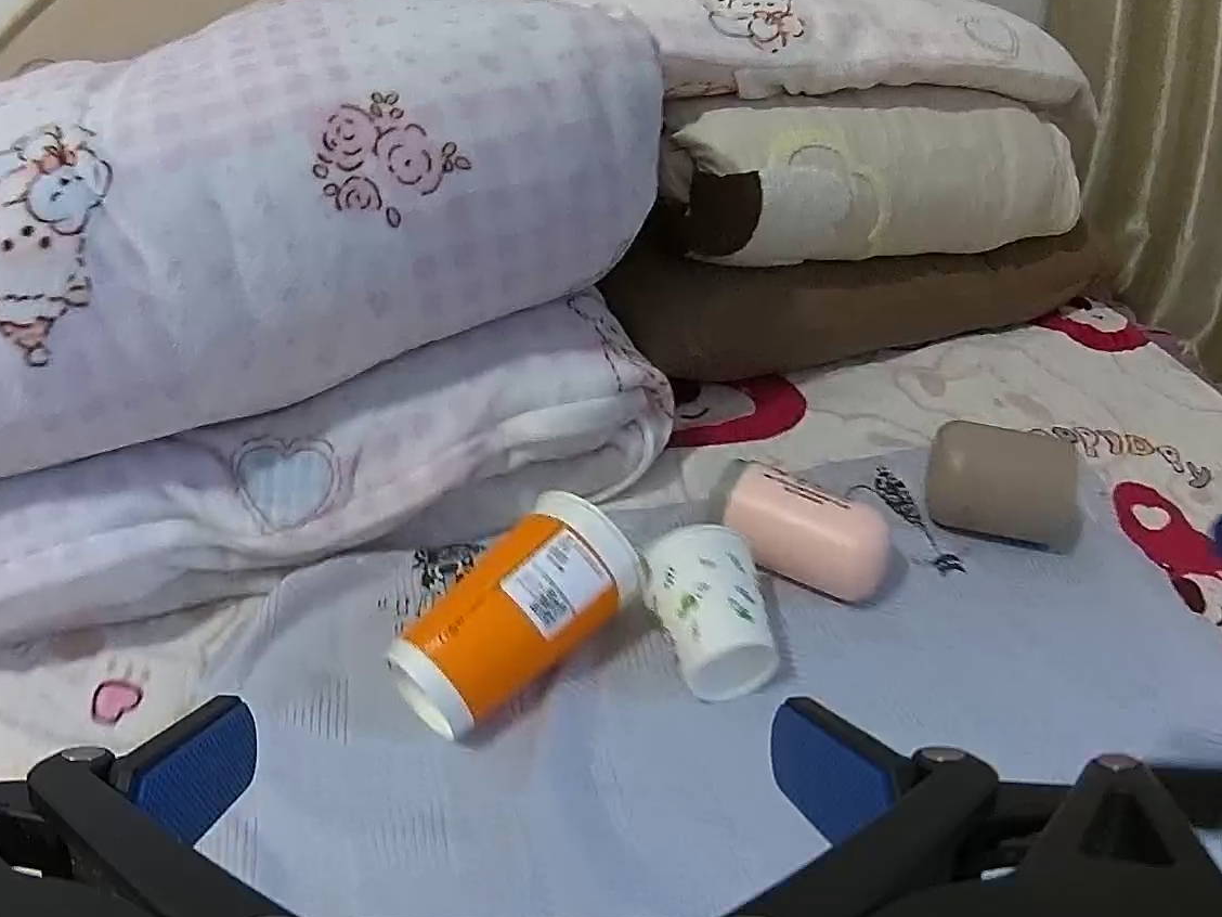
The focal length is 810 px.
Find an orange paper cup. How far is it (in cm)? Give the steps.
Position in the image: (558, 577)
Opposite edges: (469, 570), (557, 662)
Apparent size = sqrt((557 - 469)**2 + (662 - 570)**2) = 127 px
Physical size ~ 6.9 cm
Depth = focal length * physical size / apparent size = 810 * 6.9 / 127 = 44.0 cm
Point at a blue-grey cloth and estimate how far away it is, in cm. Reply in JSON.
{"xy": [618, 797], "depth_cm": 39.2}
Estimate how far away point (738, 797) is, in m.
0.38
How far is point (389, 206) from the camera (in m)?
0.42
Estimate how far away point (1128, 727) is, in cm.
36.7
